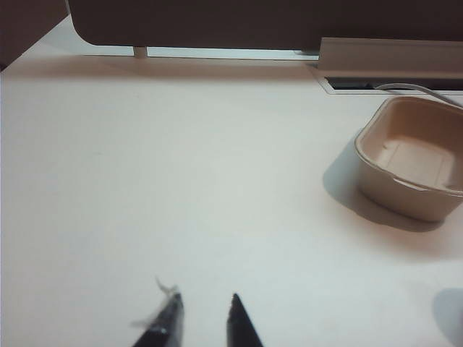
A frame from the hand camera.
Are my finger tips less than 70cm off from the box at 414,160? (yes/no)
Yes

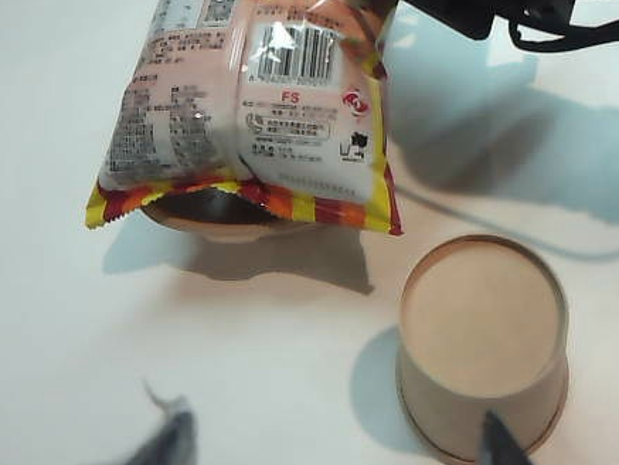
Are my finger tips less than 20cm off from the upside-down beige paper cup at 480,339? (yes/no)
Yes

